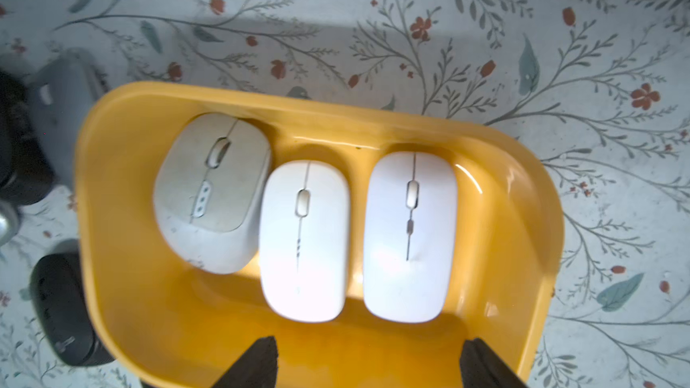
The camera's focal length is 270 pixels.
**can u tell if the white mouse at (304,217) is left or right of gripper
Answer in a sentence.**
For alignment with the white mouse at (304,217), the direction of travel is left.

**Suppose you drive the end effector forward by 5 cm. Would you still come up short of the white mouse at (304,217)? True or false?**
true

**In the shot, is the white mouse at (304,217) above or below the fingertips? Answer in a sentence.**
The white mouse at (304,217) appears above the fingertips in the shot.

